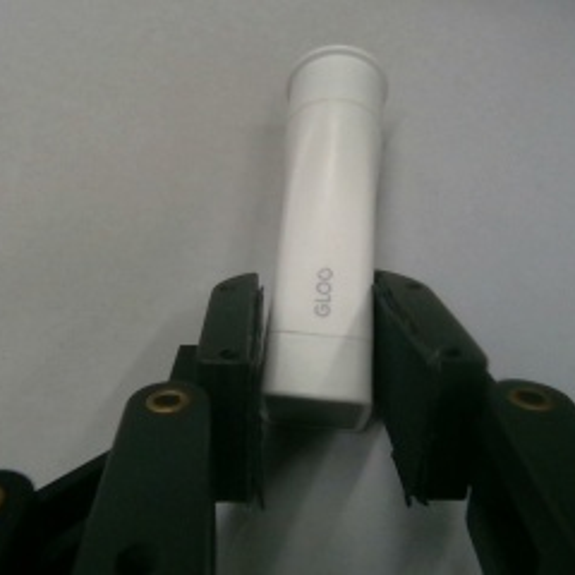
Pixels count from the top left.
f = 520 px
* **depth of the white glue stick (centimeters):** 9.5
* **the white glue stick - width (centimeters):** 1.7
